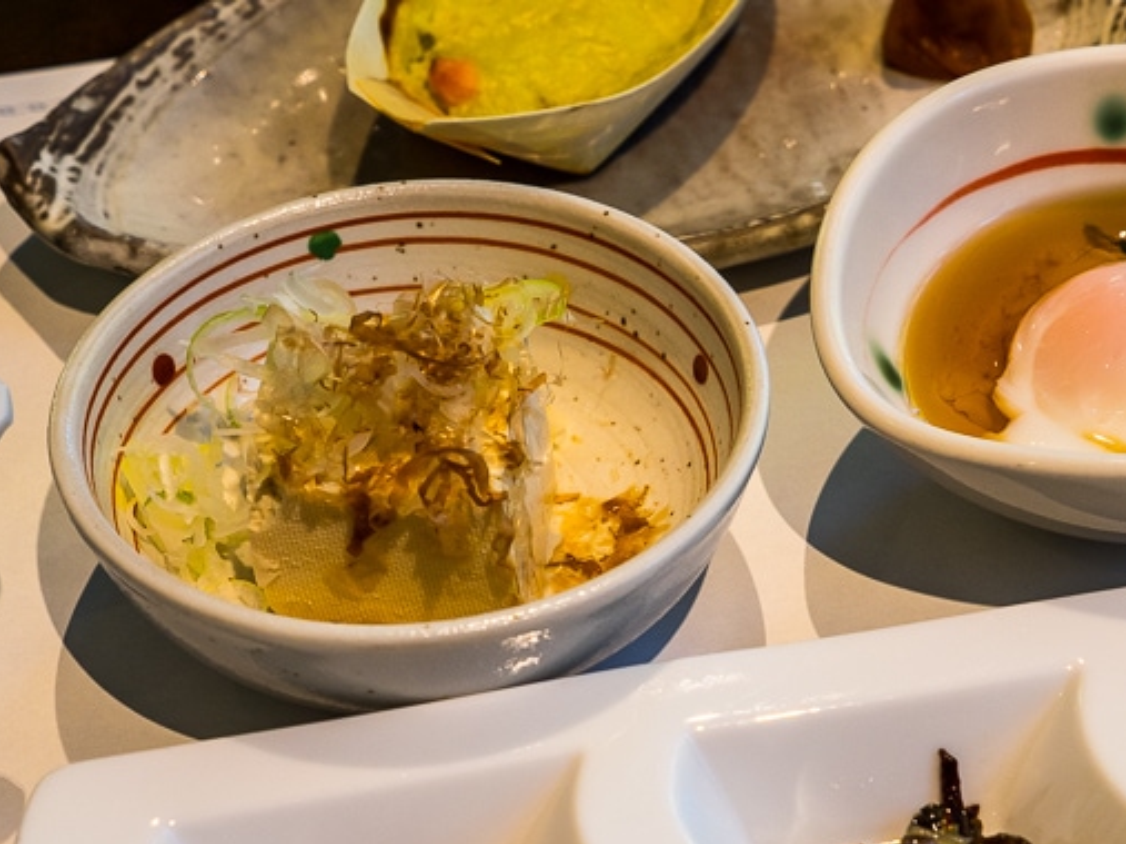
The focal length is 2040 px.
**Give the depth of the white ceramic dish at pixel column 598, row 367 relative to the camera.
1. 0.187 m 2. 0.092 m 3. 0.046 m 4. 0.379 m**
4

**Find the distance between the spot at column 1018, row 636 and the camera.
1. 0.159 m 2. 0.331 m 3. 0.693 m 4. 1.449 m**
2

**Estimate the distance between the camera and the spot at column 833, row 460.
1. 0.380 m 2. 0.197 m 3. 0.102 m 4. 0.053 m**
1

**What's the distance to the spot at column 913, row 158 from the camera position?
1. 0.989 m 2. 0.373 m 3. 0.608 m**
2

